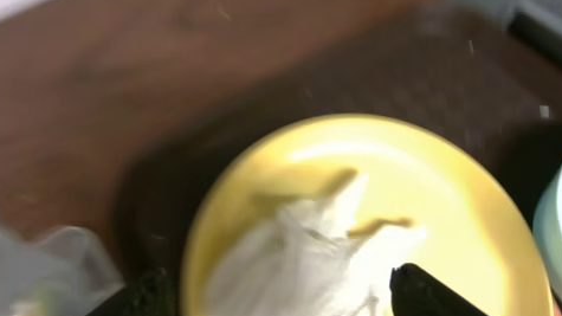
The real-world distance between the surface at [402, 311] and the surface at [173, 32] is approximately twenty-nine centimetres.
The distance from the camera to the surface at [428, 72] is twenty-eight centimetres.
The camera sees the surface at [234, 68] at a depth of twenty-nine centimetres.
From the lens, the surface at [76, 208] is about twenty-five centimetres away.
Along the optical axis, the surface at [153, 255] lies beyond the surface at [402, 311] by fifteen centimetres.
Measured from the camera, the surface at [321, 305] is nineteen centimetres away.
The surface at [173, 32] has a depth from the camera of thirty-one centimetres.
